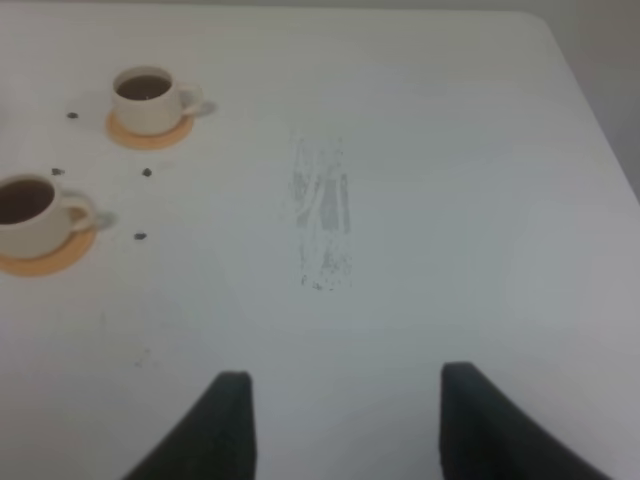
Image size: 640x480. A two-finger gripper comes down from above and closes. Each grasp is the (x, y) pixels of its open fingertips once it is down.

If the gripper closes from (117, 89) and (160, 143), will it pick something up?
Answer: Yes

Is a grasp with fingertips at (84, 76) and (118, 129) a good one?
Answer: No

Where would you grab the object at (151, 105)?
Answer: [[104, 108], [205, 110]]

